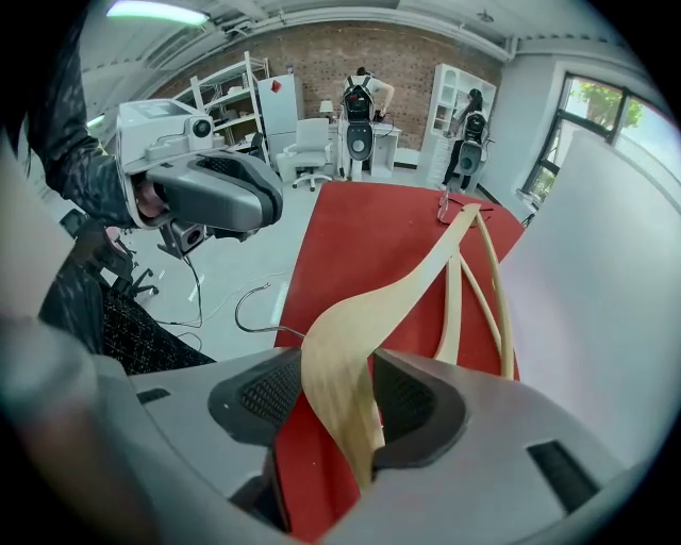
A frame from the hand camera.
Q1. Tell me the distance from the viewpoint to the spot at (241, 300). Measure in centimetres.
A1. 109.8 centimetres

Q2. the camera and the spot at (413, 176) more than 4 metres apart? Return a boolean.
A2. False

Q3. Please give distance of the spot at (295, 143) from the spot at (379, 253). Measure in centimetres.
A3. 278.0 centimetres

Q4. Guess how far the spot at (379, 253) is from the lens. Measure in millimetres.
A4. 244 millimetres

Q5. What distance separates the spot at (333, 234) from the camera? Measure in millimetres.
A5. 272 millimetres

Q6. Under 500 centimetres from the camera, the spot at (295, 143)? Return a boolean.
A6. True

